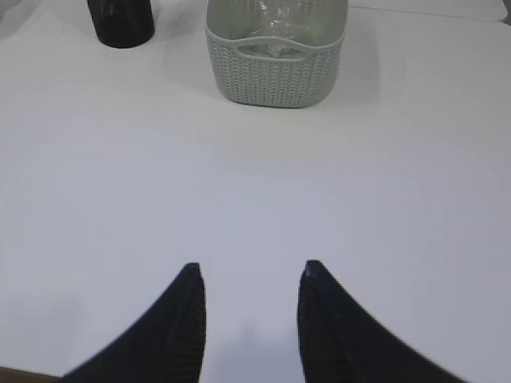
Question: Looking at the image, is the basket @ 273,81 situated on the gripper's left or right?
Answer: From what I can see, right.

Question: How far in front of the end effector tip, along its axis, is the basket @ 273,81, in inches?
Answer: Estimated 14.2 inches.

